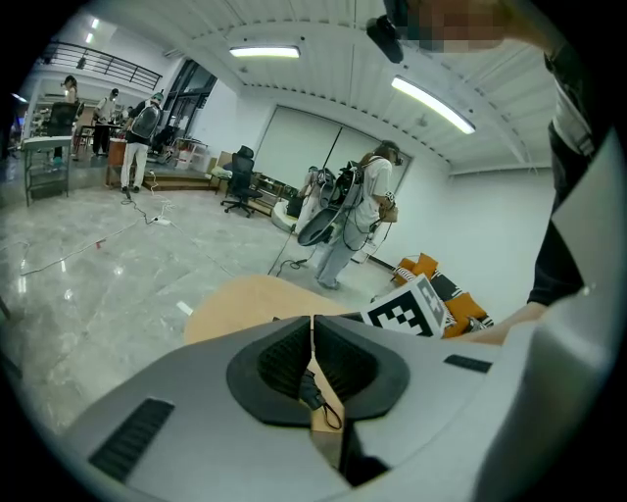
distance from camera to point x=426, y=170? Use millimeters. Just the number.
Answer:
2579
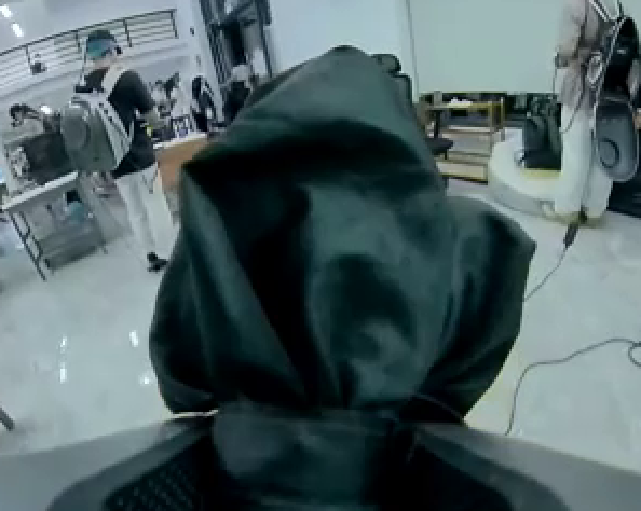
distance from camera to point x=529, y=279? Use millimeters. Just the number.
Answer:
1443
